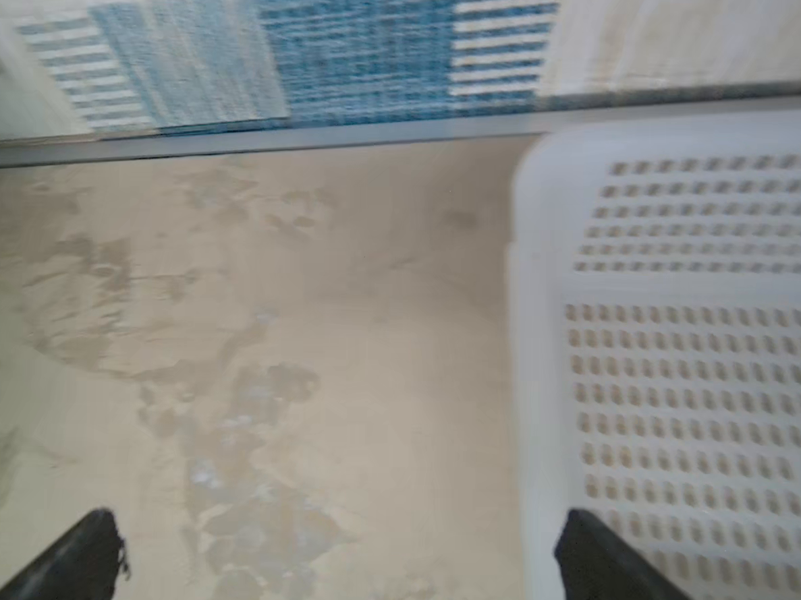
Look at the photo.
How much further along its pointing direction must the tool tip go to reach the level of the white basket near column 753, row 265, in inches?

7.2

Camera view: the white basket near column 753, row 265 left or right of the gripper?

right

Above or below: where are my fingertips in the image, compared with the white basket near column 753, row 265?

below

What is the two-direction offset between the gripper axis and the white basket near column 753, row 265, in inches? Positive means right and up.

(9.8, -1.0)

